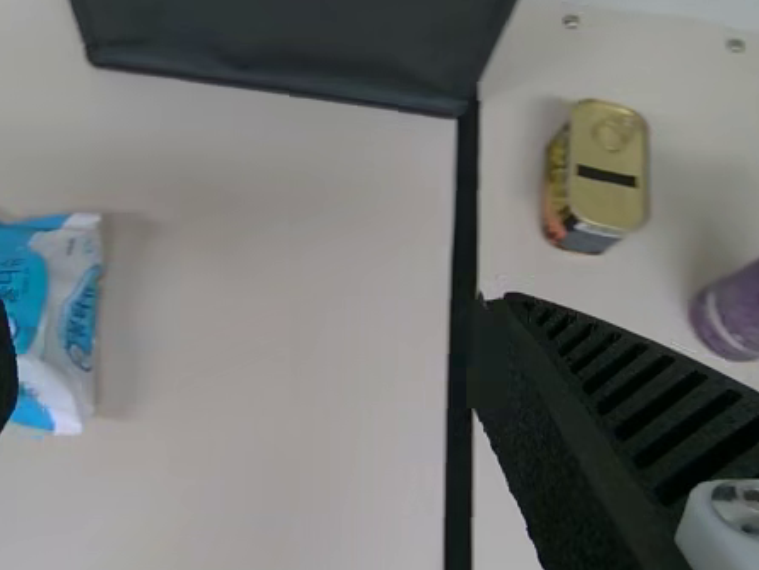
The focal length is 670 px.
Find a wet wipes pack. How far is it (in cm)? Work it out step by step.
Position in the image: (41, 264)
Opposite edges: (28, 220), (28, 424)
Span in pixels = 424 - 220 = 204 px
Real span: about 13.1 cm
Depth = focal length * real span / span in pixels = 670 * 13.1 / 204 = 43.0 cm
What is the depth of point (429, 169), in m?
0.499
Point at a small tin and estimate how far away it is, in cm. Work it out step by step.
Position in the image: (598, 157)
Opposite edges: (595, 101), (595, 254)
Span in pixels = 254 - 101 = 153 px
Real span: about 11.0 cm
Depth = focal length * real span / span in pixels = 670 * 11.0 / 153 = 48.2 cm
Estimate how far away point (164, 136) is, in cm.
49.5
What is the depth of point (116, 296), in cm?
44.5
